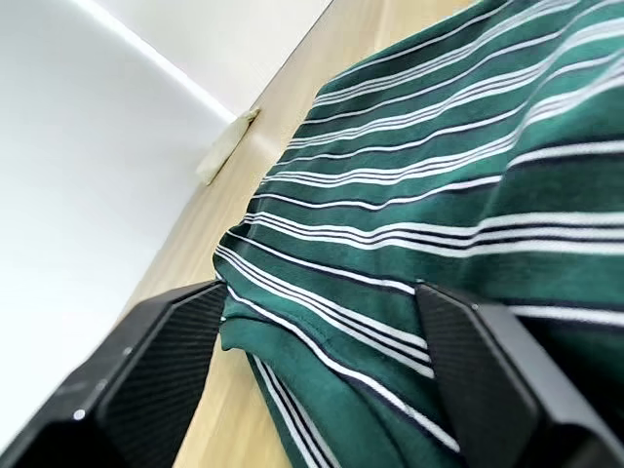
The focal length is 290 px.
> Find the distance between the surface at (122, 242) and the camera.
0.603m.
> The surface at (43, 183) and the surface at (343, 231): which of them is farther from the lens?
The surface at (43, 183).
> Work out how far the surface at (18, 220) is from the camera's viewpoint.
0.493m.
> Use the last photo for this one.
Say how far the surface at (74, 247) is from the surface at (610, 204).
0.699m.
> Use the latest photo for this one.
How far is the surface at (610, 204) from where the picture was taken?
0.068m.
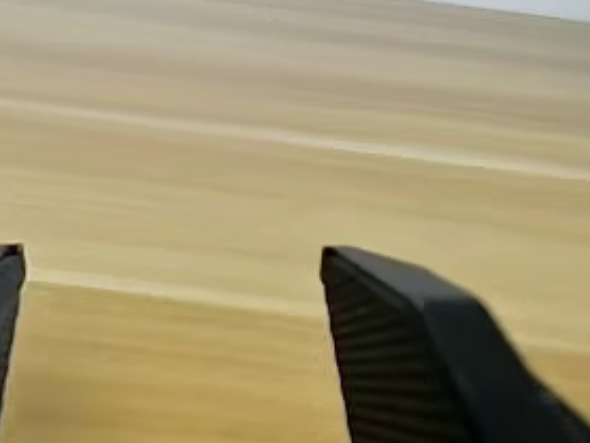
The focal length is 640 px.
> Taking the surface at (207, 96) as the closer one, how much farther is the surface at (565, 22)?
0.263m.
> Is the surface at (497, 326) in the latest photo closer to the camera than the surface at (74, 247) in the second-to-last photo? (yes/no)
Yes.
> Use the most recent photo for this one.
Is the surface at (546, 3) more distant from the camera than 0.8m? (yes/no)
No.
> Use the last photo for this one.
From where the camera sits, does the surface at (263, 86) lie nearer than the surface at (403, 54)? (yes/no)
Yes.
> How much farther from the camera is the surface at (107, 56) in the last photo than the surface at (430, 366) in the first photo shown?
0.253m.
